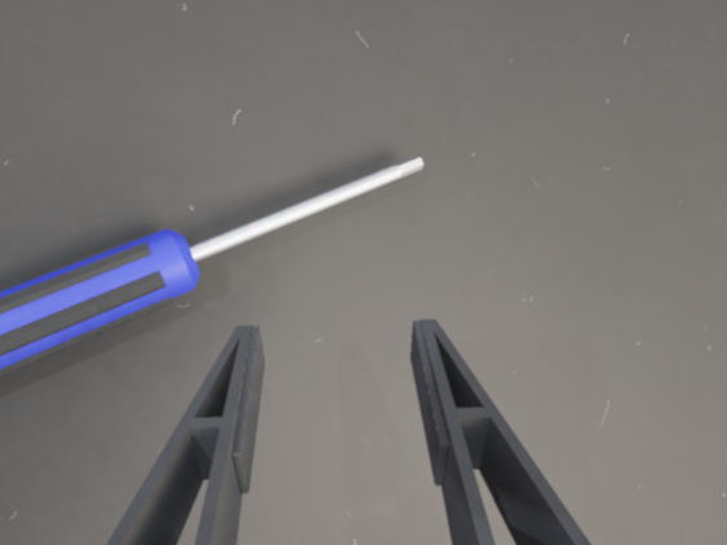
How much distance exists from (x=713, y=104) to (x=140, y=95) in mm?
264

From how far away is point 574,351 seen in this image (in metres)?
0.218

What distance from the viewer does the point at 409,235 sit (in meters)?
0.192

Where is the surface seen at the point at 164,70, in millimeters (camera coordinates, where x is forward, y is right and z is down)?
(161, -64, -65)

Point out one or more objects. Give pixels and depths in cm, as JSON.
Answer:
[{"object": "screwdriver", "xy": [74, 301], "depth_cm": 13.1}]

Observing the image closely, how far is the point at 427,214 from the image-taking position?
7.69 inches

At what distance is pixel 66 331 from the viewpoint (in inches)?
5.21

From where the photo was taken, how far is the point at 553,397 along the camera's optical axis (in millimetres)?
213

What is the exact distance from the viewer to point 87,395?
14.9 centimetres

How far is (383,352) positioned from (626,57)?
0.178m

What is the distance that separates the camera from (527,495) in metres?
0.080

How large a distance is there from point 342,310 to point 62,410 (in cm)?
8.9

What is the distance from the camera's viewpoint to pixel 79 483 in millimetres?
147

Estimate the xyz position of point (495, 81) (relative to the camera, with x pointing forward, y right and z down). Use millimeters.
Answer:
(211, 53, -78)

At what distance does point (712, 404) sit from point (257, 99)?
0.790 feet
